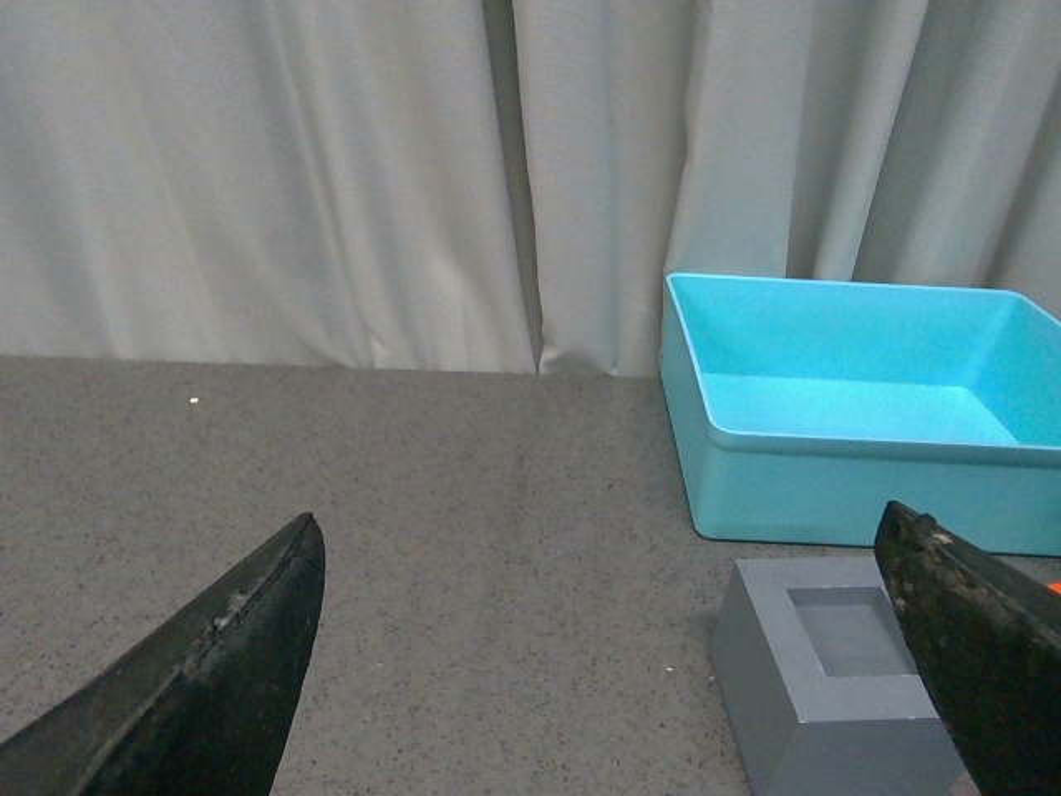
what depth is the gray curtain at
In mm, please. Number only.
556
